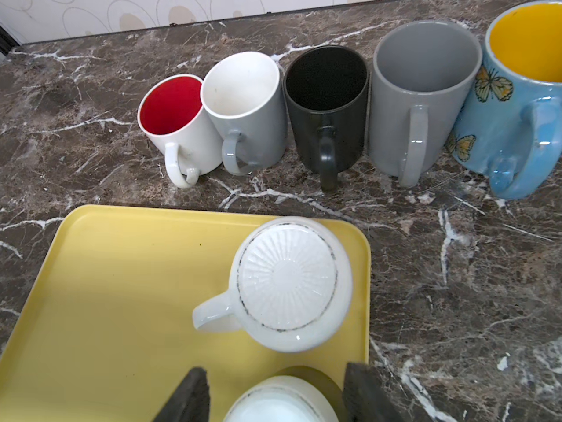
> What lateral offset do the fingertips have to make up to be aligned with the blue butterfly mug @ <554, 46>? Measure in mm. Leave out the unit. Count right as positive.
232
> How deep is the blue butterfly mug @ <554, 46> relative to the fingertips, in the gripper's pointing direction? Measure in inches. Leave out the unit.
8.2
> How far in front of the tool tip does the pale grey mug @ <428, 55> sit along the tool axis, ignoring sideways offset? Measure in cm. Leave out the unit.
23.4
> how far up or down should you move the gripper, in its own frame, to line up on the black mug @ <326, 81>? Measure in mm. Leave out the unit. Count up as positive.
62
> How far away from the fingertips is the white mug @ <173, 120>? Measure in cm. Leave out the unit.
33.8
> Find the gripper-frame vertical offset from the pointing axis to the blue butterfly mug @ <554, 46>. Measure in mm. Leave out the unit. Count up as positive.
92
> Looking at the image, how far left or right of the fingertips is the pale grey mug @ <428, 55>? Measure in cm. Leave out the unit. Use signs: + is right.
14.0
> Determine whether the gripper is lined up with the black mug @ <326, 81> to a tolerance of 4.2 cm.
No
